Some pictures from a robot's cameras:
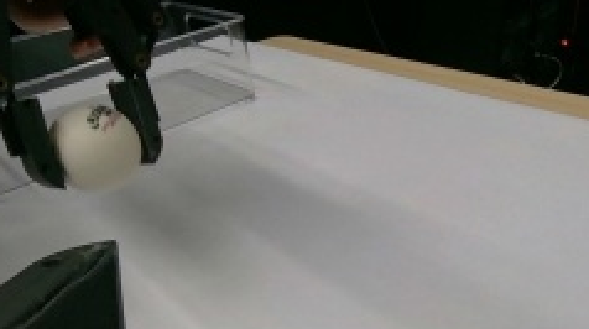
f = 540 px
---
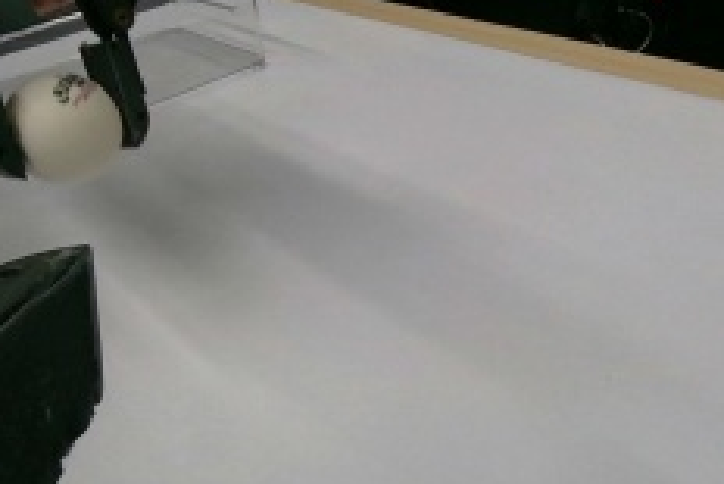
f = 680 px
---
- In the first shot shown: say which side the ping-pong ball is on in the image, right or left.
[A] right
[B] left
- [B] left
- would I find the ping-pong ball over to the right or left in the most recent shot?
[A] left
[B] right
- [A] left
